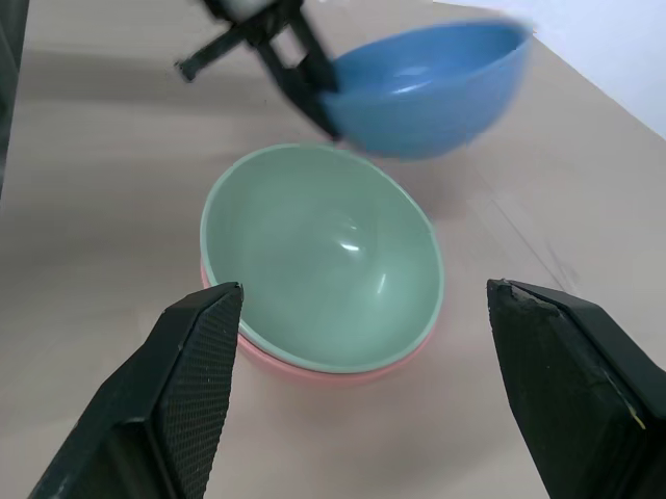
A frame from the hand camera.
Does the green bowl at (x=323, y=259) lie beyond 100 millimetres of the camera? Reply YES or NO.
YES.

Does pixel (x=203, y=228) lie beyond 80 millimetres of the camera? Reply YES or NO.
YES.

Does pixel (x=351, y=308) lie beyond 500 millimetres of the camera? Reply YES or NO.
NO.

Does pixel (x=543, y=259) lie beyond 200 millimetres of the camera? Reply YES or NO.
YES.

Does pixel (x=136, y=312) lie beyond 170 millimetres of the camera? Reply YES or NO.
YES.

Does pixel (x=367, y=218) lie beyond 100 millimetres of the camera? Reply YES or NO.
YES.

